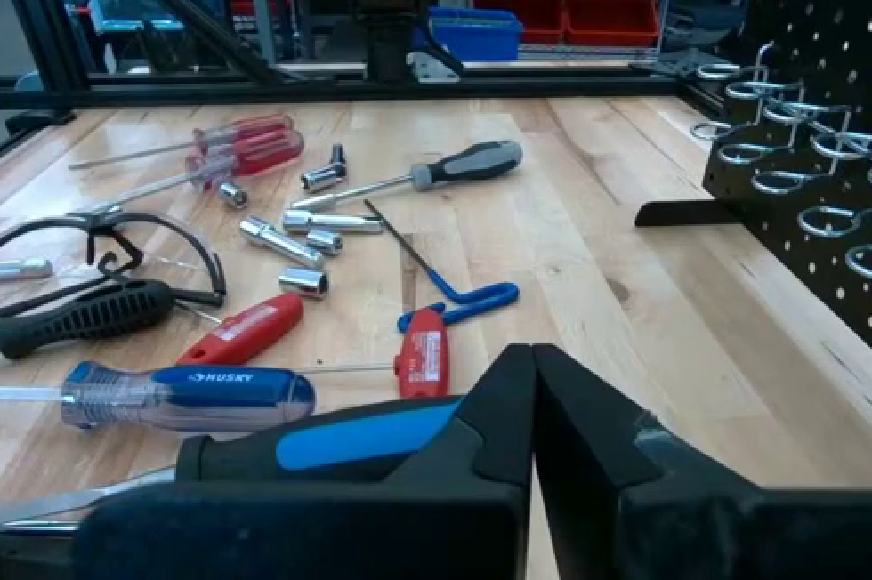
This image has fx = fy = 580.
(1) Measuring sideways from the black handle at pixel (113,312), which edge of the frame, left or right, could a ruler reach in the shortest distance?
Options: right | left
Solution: left
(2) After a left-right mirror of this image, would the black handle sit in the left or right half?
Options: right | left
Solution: right
